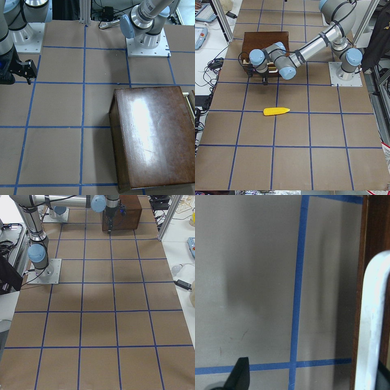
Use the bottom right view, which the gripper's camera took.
Determine the lateral and vertical displacement of the end effector required to align it with the white bar handle at pixel (x=373, y=316) in the gripper's frame. (Unit: centimetres) Answer: right: 4.5 cm / up: 4.4 cm
